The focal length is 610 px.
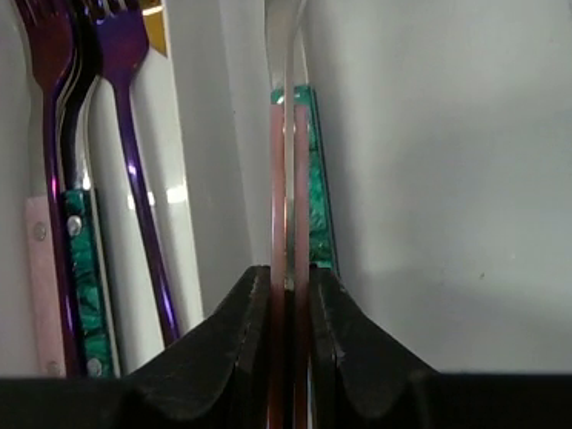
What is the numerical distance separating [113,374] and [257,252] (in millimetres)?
62

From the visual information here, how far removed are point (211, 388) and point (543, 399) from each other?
5.0 cm

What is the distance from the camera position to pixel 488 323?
15.6 centimetres

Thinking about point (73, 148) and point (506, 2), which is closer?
point (506, 2)

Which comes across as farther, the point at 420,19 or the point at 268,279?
the point at 420,19

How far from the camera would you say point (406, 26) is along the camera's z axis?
0.164 m

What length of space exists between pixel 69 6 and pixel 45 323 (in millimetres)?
106

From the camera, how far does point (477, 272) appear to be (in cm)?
15.7

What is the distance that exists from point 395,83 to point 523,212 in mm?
48

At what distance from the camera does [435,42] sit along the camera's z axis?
6.34 inches

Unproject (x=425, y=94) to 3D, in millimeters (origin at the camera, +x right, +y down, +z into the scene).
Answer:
(38, -32, 162)

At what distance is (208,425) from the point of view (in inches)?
2.10

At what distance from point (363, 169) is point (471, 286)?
0.042 m

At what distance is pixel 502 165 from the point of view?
0.509ft

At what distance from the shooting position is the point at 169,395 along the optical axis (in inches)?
2.85

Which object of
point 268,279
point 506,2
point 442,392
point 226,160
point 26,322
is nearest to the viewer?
point 442,392

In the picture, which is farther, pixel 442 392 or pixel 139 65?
pixel 139 65

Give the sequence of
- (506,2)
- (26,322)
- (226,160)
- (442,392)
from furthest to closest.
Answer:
(26,322) > (226,160) > (506,2) > (442,392)

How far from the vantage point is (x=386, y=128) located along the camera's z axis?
16.6 centimetres

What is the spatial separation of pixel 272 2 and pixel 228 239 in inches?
2.78

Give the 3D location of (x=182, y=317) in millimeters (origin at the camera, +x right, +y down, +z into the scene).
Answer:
(-32, 32, 190)

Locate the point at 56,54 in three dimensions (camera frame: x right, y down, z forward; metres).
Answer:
(-0.078, -0.054, 0.203)

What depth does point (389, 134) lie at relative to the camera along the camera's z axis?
0.542ft
